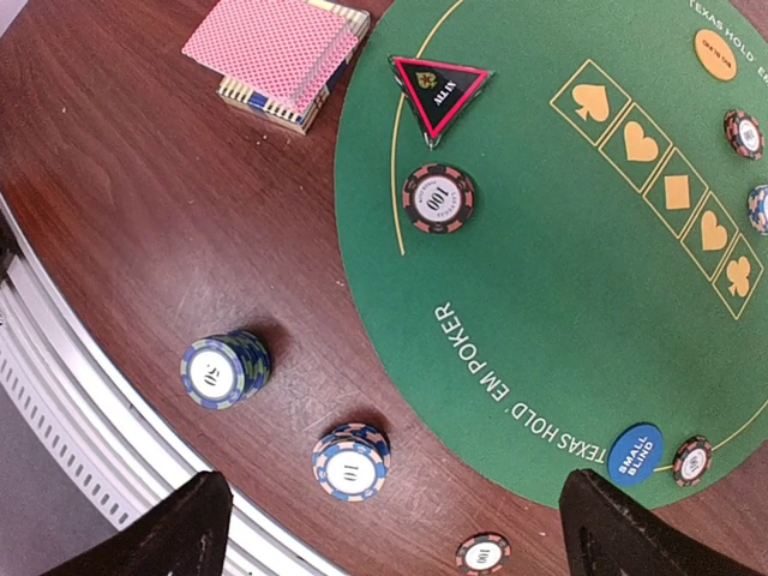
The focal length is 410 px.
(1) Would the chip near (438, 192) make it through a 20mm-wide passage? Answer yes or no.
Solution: no
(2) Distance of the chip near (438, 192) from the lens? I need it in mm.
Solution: 227
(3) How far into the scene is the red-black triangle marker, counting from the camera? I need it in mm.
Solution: 230
